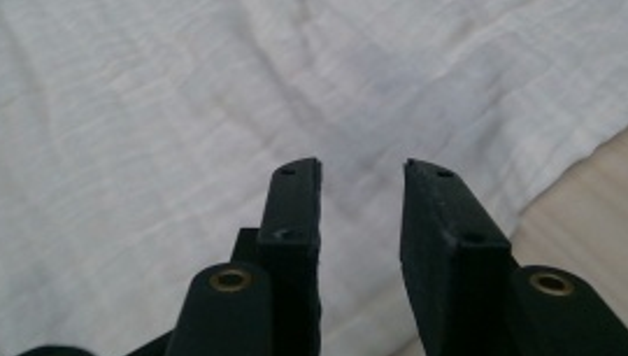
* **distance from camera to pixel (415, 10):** 20.6 centimetres
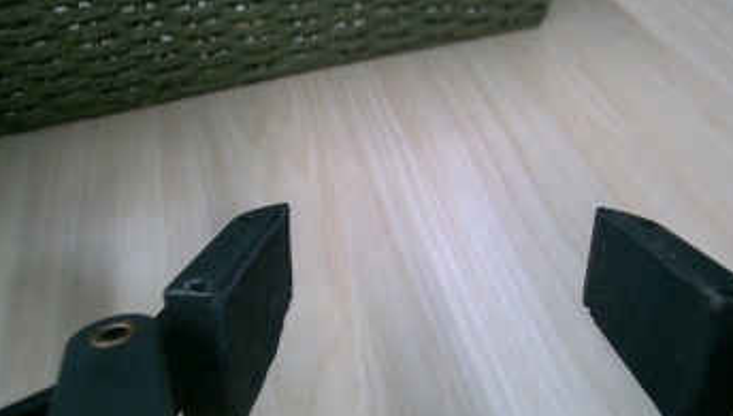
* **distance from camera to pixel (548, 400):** 17.5 centimetres
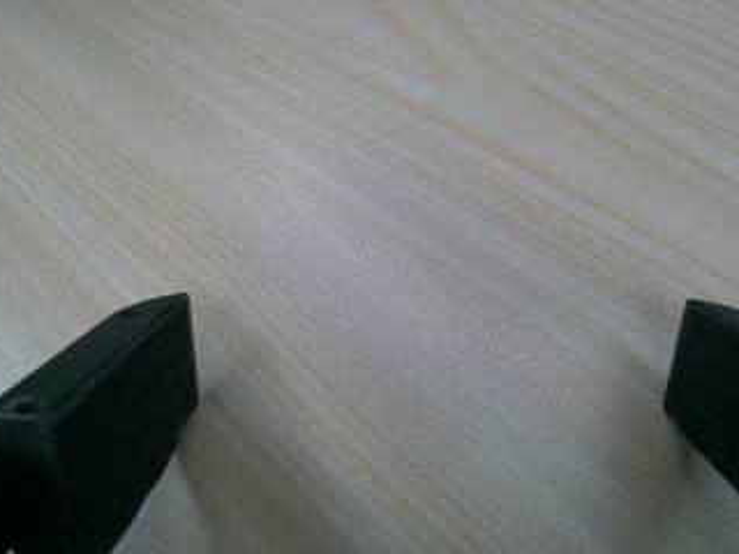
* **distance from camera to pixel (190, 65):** 14.3 centimetres
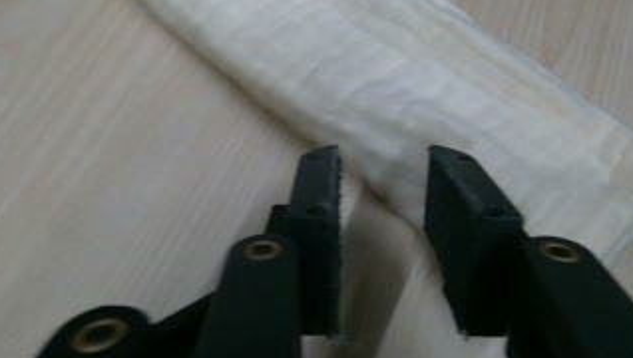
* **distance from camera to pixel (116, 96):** 13.9 centimetres
